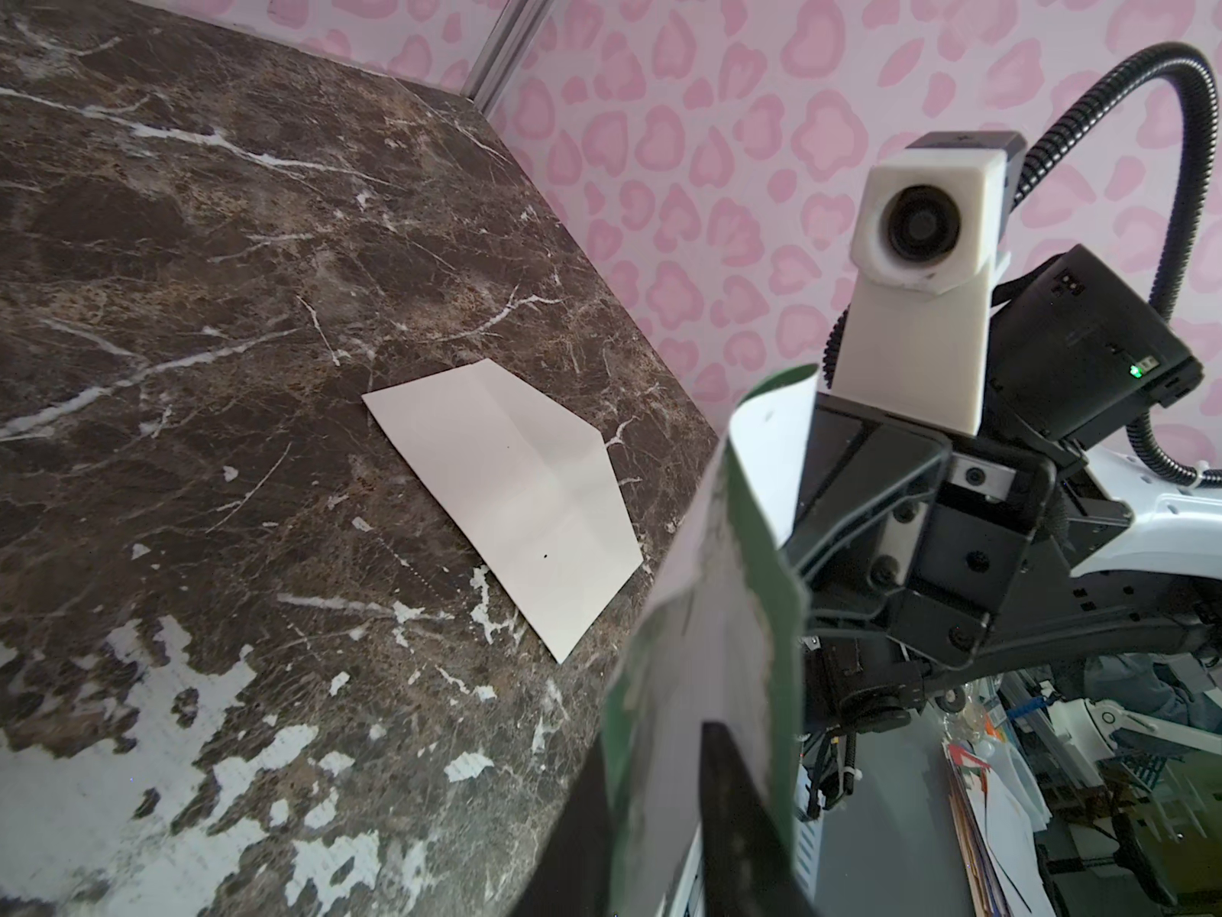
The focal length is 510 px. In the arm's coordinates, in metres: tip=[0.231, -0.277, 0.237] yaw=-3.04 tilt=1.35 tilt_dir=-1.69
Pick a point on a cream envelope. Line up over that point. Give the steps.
Cream envelope: pixel (504, 453)
Spot straight below the gripper: (274, 905)
Error right in the picture ≈ 0.039 m
Error up in the picture ≈ 0.268 m
Picture right, in the arm's axes = (cos(yaw), sin(yaw)) = (cos(-3.04), sin(-3.04)) = (-0.995, -0.101)
Picture up, in the arm's axes = (-sin(yaw), cos(yaw)) = (0.101, -0.995)
Move = error right * picture right + error up * picture up = 0.039 * (-0.995, -0.101) + 0.268 * (0.101, -0.995) = (-0.012, -0.271) m
New position = tip + move = (0.231, -0.277) + (-0.012, -0.271) = (0.219, -0.548) m
Length of the move = sqrt((-0.012)^2 + (-0.271)^2) = 0.271 m
Already lined up (within 0.02 m)? 0.271 >= 0.02, so no
